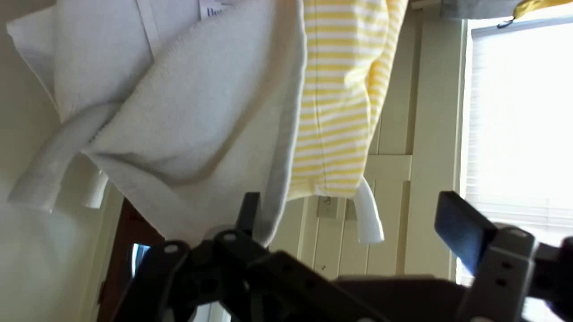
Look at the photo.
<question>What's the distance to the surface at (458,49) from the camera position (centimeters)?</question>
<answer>The camera is 95.2 cm from the surface at (458,49).</answer>
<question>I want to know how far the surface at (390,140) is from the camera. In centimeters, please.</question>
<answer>Somewhere near 98.6 cm.</answer>
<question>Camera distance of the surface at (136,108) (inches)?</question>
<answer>I'd say 6.8 in.</answer>
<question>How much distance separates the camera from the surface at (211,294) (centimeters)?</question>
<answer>Close to 11.5 cm.</answer>
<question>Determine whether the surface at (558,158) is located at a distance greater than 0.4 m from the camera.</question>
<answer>yes</answer>
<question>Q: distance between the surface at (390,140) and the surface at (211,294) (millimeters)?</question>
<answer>I get 939 mm.</answer>
